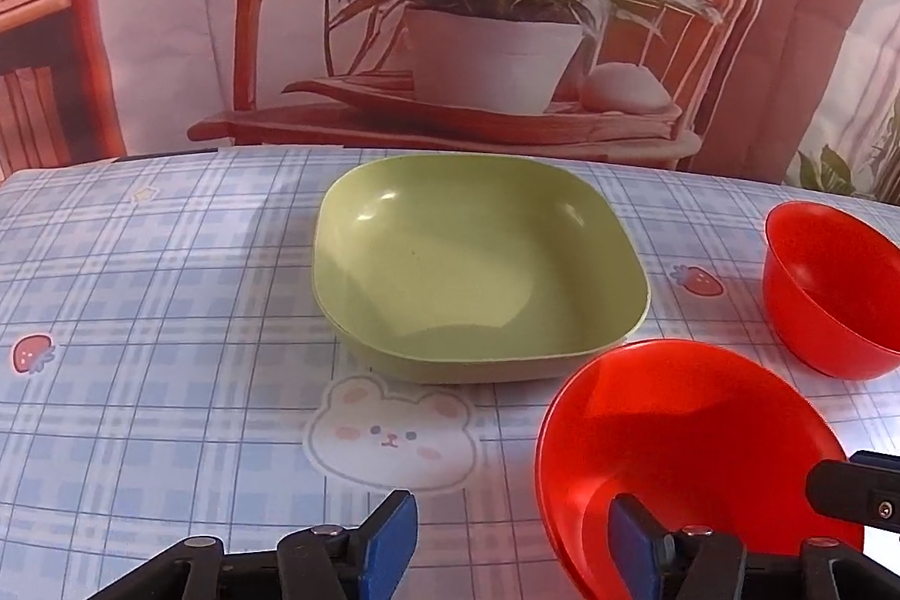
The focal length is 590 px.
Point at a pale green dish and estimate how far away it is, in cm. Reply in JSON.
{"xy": [453, 267], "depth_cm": 26.4}
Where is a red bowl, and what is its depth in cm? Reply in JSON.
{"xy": [849, 302], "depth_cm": 28.1}
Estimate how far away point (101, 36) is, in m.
0.292
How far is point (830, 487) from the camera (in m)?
0.157
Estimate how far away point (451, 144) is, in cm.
43.1
